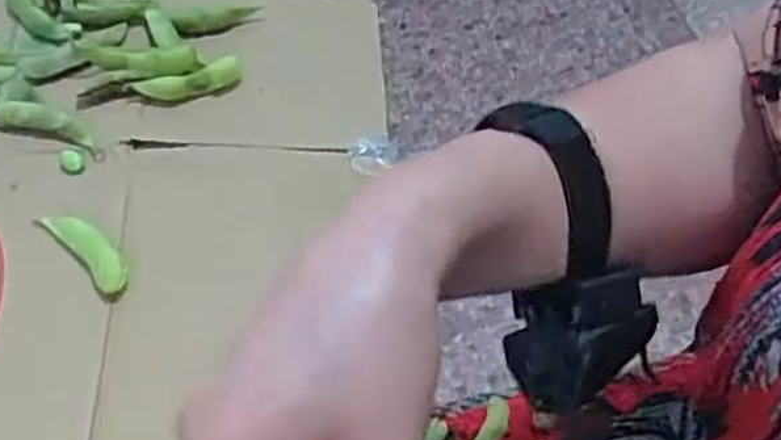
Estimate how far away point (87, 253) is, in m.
0.352
